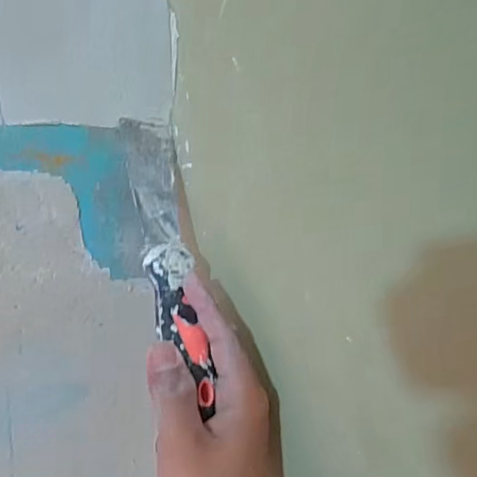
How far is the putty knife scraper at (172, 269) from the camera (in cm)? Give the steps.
Opposite edges: (145, 122), (203, 421)
True span ~ 18.8 cm
Apparent span = sqrt((203 - 145)**2 + (421 - 122)**2) = 305 px
Focal length ~ 500 px
Depth = focal length * true span / apparent span = 500 * 18.8 / 305 = 30.8 cm
